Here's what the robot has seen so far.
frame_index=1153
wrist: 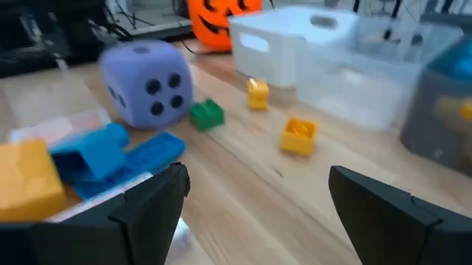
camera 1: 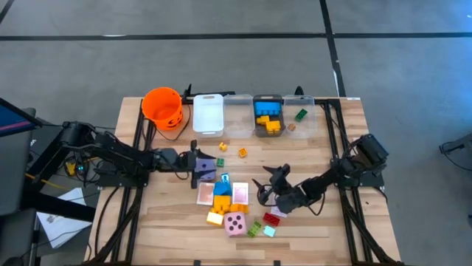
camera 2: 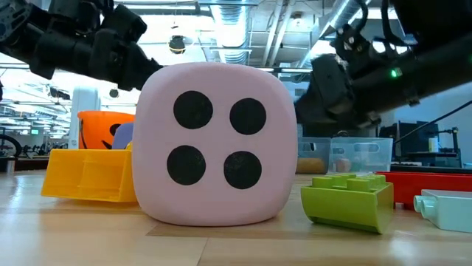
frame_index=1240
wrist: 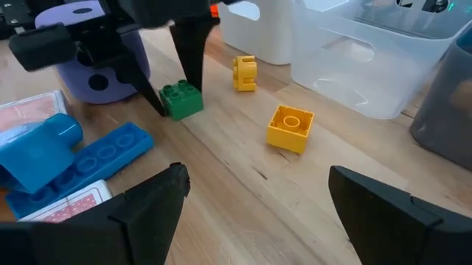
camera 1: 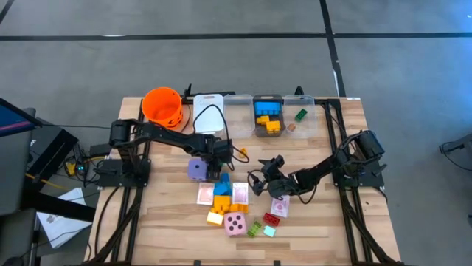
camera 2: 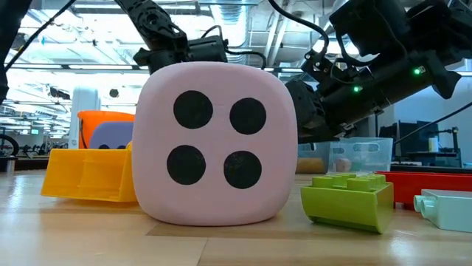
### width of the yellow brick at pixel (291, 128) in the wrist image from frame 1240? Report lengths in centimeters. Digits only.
3.2

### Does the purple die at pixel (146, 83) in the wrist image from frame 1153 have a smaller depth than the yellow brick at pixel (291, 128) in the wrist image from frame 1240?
no

